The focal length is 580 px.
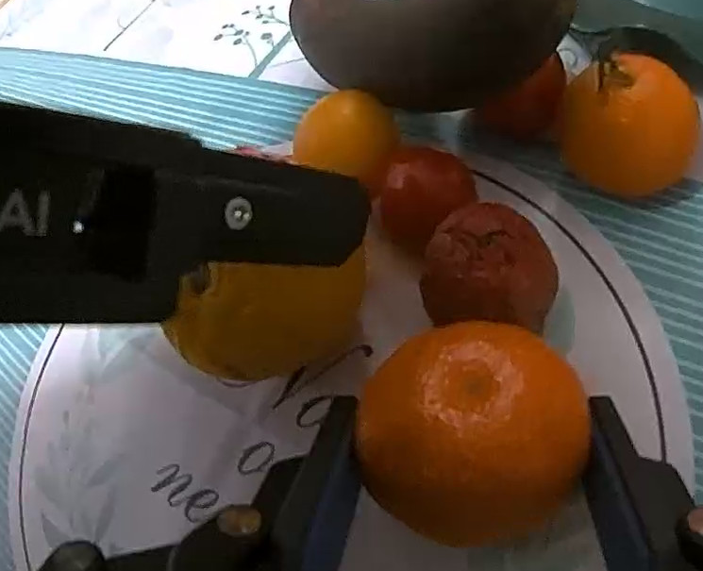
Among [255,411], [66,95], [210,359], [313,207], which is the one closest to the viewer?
[313,207]

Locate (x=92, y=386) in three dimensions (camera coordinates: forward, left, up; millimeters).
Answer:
(174, 86, -33)

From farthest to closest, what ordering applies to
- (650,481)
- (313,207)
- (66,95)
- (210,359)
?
1. (66,95)
2. (210,359)
3. (313,207)
4. (650,481)

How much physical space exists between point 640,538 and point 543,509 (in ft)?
0.089

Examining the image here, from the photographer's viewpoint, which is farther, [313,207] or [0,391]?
[0,391]

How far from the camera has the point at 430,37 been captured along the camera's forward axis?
0.425 ft

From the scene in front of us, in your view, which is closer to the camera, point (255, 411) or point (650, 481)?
point (650, 481)

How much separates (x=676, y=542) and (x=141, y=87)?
0.887 ft

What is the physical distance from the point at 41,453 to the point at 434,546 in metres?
0.132

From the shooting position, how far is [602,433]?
9.8cm

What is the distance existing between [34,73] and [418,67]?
296mm

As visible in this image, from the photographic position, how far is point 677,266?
133 mm

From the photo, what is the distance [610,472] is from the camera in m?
0.087

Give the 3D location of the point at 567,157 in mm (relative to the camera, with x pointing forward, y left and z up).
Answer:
(143, -57, 34)

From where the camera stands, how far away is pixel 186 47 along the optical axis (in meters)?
0.258

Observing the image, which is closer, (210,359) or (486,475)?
(486,475)

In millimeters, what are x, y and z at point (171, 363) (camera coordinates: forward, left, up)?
(168, 55, -24)

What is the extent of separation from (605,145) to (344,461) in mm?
96

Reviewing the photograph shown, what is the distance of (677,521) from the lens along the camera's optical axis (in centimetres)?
7.2

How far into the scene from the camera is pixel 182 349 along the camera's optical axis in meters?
0.131

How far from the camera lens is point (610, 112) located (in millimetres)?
126

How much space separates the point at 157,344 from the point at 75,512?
0.060m

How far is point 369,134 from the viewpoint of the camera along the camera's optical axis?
0.497 ft
